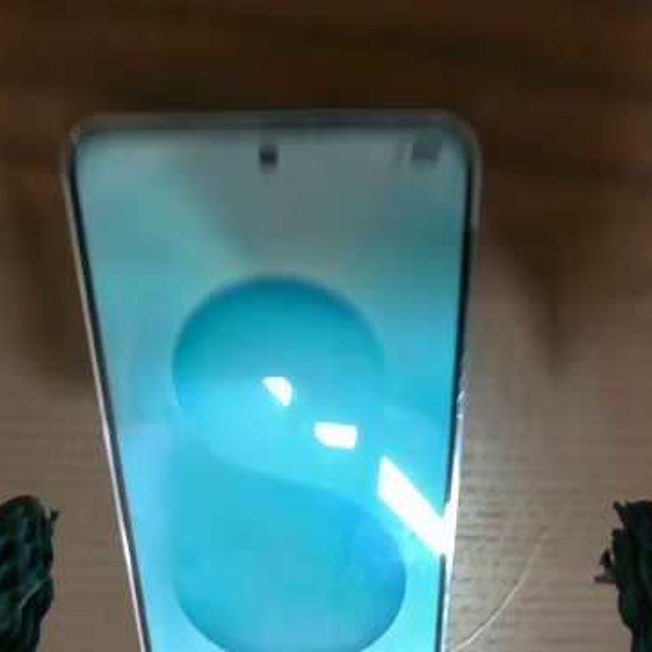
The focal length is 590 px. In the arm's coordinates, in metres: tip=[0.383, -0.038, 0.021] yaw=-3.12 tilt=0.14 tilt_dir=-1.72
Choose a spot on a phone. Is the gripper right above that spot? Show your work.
Phone: at (272, 227)
Where the gripper would land: (323, 462)
Error right in the picture ≈ -0.009 m
Error up in the picture ≈ 0.047 m
Picture right, in the arm's axes = (cos(yaw), sin(yaw)) = (cos(-3.12), sin(-3.12)) = (-1.000, -0.022)
Picture up, in the arm's axes = (-sin(yaw), cos(yaw)) = (0.022, -1.000)
Move = error right × picture right + error up × picture up = -0.009 × (-1.000, -0.022) + 0.047 × (0.022, -1.000) = (0.010, -0.047) m
Goal = tip + move = (0.383, -0.038) + (0.010, -0.047) = (0.393, -0.085) m
Distance to move = √(0.010² + (-0.047)²) = 0.048 m
Lined up (within 0.02 m)? 0.048 ≥ 0.02, so no
